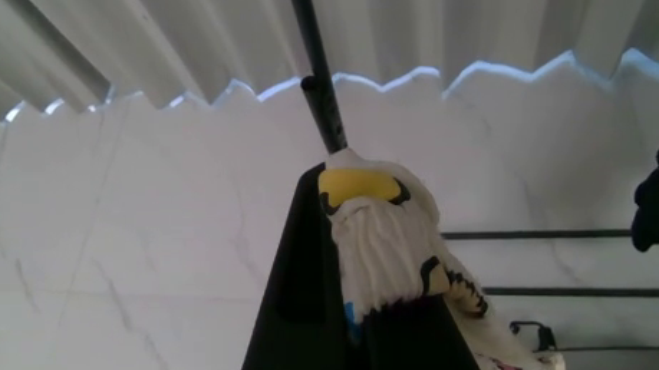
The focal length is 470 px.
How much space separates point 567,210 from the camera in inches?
46.62

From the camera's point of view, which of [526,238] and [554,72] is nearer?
[526,238]

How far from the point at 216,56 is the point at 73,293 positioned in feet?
2.741

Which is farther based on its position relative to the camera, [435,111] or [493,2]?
[435,111]

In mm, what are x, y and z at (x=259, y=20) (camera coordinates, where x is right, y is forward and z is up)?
(-198, 1293, 458)

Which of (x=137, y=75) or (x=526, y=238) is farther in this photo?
(x=137, y=75)

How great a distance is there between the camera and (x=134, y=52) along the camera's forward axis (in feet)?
4.552

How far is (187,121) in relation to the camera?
1.531 meters

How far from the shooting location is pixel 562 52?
1.305m

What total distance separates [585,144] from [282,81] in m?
0.878

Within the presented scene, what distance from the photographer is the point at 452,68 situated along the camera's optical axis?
1352mm

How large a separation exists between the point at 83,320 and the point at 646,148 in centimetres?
156.9

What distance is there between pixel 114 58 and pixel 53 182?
0.498 meters

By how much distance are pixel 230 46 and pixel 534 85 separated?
87.1 cm

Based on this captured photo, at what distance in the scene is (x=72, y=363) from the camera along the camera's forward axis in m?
1.234

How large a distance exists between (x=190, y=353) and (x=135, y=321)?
0.639ft

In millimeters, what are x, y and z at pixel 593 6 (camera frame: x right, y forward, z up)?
(641, 1183, 436)

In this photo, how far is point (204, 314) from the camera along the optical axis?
4.054ft

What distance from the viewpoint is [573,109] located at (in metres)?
1.291

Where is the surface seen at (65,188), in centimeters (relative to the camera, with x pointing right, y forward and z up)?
(-89.3, 150.7, -1.3)

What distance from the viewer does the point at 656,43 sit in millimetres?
1242
